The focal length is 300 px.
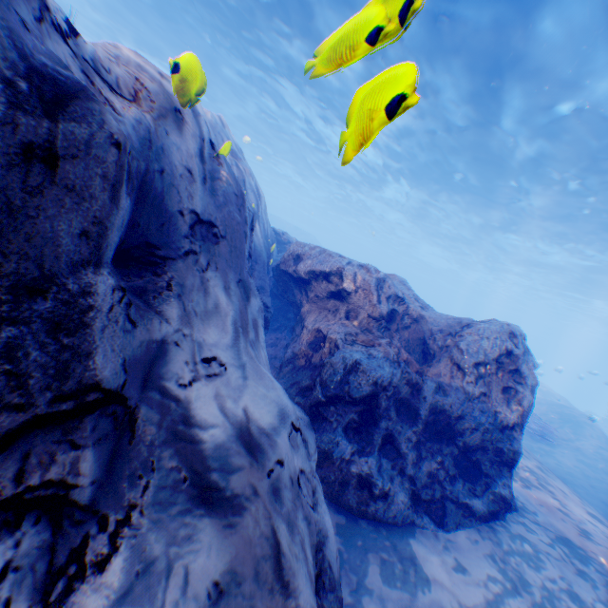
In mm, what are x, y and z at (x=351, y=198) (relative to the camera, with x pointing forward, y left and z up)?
(39562, -6243, 13785)

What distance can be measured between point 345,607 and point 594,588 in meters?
3.51

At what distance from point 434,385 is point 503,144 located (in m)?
16.8

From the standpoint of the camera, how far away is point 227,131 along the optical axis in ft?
26.3

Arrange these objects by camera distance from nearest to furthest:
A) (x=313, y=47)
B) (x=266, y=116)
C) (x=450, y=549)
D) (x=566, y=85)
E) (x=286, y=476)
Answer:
(x=286, y=476), (x=450, y=549), (x=566, y=85), (x=313, y=47), (x=266, y=116)

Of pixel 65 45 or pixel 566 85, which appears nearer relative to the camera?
pixel 65 45

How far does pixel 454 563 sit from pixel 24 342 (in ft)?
16.0

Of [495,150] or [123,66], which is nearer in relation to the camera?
[123,66]

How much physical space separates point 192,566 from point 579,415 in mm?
20061

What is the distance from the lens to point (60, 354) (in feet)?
5.16

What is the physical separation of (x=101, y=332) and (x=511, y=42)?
15.0m

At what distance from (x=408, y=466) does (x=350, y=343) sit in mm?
1954

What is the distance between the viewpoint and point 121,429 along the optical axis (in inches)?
77.4

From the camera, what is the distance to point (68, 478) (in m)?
1.66

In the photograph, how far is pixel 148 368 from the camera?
86.0 inches

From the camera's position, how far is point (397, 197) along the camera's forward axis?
3112 cm

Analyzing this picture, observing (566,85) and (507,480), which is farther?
(566,85)

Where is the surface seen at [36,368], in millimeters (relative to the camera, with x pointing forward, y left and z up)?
(1490, 1311, -314)

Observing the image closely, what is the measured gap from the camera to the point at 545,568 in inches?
156

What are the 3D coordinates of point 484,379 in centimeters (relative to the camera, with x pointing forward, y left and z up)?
(507, -300, -126)

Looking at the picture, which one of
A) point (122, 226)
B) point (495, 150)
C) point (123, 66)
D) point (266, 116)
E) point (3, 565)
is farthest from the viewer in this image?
point (266, 116)

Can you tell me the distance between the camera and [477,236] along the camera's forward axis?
104 feet

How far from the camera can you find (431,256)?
53844 mm
